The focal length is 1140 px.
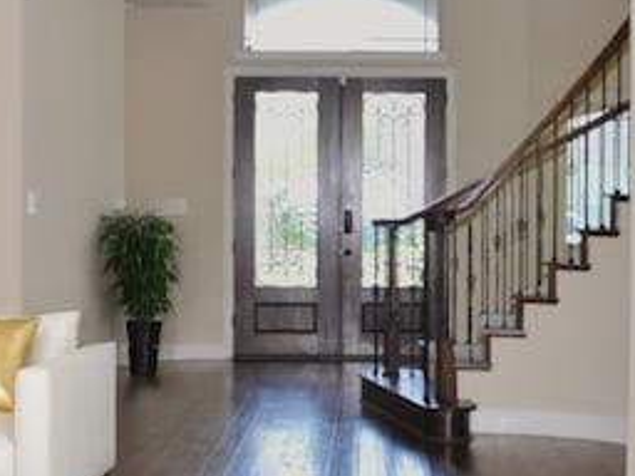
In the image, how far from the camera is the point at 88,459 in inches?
186

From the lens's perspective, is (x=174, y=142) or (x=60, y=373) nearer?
(x=60, y=373)

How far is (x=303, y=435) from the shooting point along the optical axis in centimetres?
664

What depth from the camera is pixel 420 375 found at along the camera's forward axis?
7646 mm

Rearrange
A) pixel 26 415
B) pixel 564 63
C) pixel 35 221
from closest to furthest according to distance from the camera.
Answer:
1. pixel 26 415
2. pixel 35 221
3. pixel 564 63

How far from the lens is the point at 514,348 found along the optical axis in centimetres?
670

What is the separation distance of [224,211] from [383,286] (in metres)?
1.52

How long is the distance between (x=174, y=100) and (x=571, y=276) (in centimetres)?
459

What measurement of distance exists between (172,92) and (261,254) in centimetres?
160

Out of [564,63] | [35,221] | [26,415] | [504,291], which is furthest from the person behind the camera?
[564,63]

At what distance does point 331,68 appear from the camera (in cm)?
981

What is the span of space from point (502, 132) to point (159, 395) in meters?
3.75

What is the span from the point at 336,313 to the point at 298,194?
1.08 meters

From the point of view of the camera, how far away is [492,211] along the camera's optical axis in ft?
28.1

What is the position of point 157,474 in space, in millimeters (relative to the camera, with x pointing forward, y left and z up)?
(5638, 776, -1156)

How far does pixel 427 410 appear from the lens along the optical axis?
653cm

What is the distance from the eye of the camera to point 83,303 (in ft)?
25.3

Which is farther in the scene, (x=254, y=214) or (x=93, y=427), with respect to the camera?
(x=254, y=214)

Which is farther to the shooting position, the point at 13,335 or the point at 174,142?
the point at 174,142

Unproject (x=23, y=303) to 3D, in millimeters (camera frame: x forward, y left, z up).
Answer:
(6195, 1561, -350)

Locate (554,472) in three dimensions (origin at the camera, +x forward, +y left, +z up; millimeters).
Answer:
(5706, -1194, -1181)

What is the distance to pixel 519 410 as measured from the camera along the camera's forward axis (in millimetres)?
6714

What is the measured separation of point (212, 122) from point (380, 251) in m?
1.85
